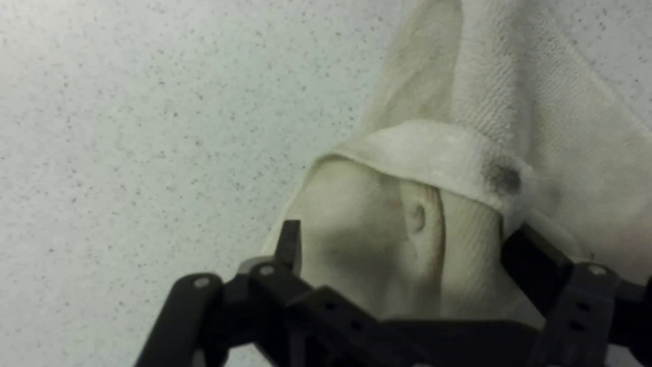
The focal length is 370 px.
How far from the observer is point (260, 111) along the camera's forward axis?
0.193m

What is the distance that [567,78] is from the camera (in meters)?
0.170

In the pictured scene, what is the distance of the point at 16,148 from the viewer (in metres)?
0.216

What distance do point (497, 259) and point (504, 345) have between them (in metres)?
0.071

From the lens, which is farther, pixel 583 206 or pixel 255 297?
pixel 583 206

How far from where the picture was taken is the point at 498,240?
0.488ft

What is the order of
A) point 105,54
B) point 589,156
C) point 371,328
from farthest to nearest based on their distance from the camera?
point 105,54 > point 589,156 > point 371,328

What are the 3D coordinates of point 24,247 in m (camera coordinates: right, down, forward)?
(-0.184, 0.038, 0.227)

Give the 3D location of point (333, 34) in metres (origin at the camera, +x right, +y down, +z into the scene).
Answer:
(0.003, -0.073, 0.181)

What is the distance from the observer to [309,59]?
0.605 feet

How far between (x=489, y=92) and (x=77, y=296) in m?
0.255

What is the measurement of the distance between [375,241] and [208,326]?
101mm

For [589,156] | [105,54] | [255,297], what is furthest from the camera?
[105,54]

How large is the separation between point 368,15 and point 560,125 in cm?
10.4

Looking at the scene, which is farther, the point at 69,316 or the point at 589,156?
the point at 69,316

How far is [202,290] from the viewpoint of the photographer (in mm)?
104

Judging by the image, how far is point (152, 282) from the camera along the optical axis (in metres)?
0.220

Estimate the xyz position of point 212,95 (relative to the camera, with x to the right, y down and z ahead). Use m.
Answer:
(-0.060, -0.046, 0.195)

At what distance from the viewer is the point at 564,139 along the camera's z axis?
0.175 m

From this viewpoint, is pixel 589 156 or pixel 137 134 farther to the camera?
pixel 137 134

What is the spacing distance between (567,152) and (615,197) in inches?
1.24

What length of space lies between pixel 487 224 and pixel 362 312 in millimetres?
80

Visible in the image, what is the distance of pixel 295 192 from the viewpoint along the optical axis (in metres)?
0.198
